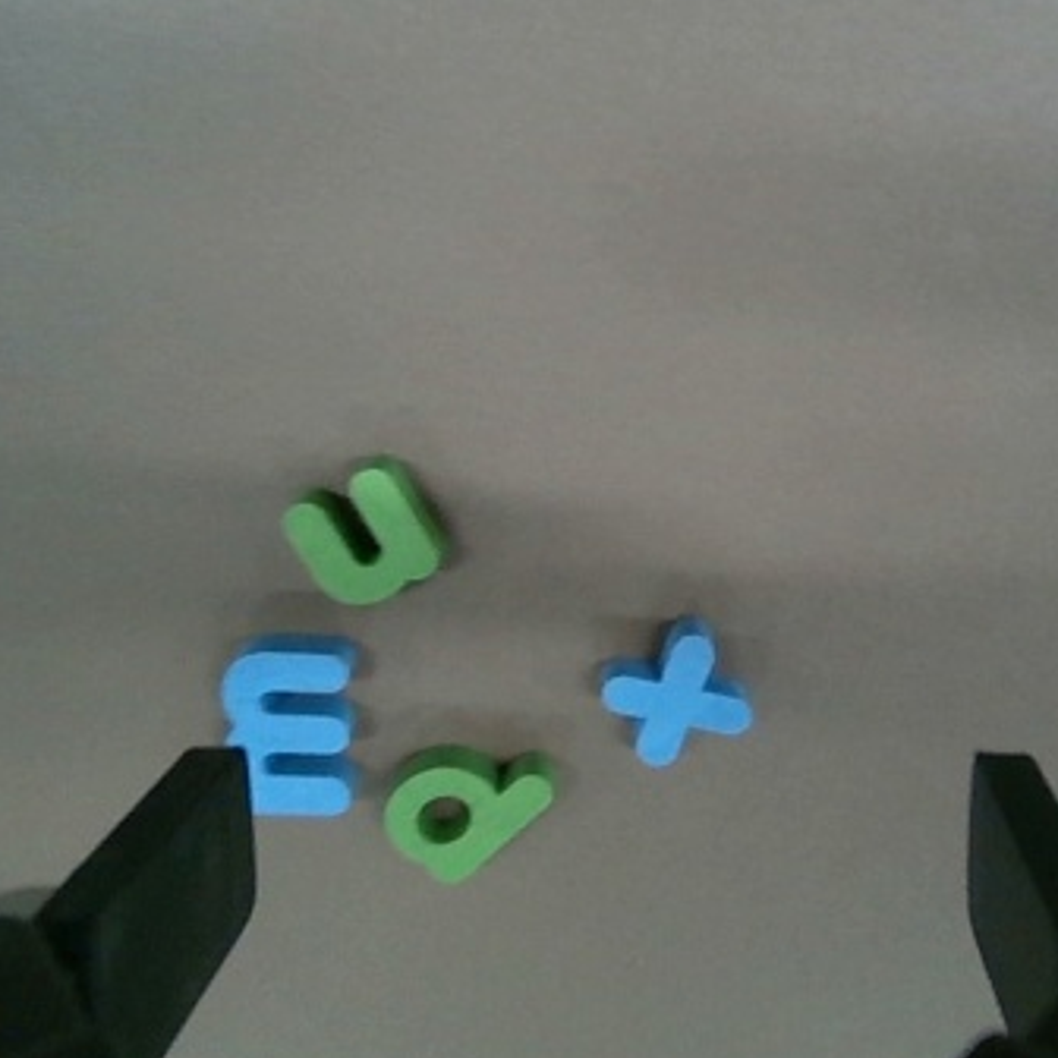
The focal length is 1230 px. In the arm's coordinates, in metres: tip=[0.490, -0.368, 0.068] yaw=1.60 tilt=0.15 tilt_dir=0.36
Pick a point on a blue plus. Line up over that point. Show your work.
Blue plus: pixel (681, 697)
Going straight down, the gripper lands at: (614, 584)
Error right in the image ≈ 0.012 m
Error up in the image ≈ -0.021 m
Image right, in the arm's axes = (cos(yaw), sin(yaw)) = (cos(1.60), sin(1.60)) = (-0.029, 1.000)
Image up, in the arm's axes = (-sin(yaw), cos(yaw)) = (-1.000, -0.029)
Move = error right × image right + error up × image up = 0.012 × (-0.029, 1.000) + (-0.021) × (-1.000, -0.029) = (0.021, 0.013) m
New position = tip + move = (0.490, -0.368) + (0.021, 0.013) = (0.511, -0.355) m
Length of the move = √(0.021² + 0.013²) = 0.025 m
Already lined up (within 0.02 m)? 0.025 ≥ 0.02, so no
